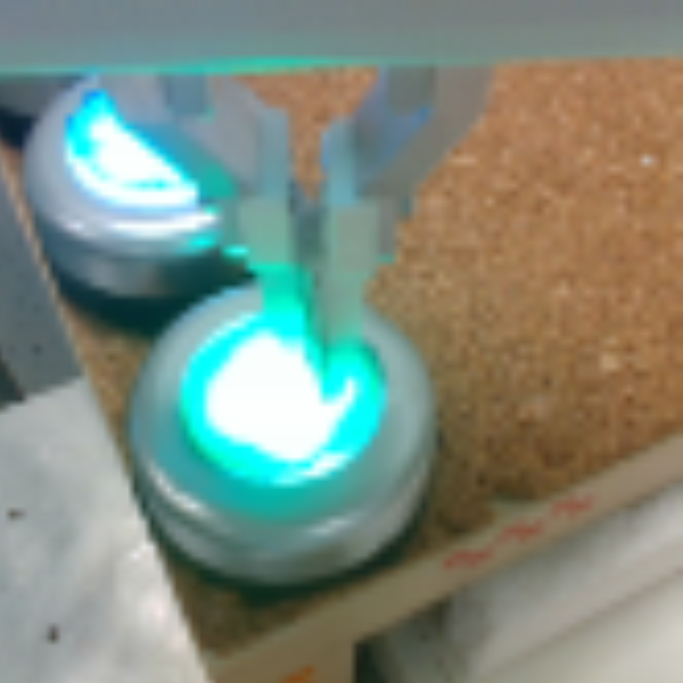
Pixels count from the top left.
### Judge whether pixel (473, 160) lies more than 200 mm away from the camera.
yes

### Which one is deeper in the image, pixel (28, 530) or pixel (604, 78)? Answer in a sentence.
Comparing pixel (604, 78) with pixel (28, 530), the object at greater depth is pixel (28, 530).

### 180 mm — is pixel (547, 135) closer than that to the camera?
no

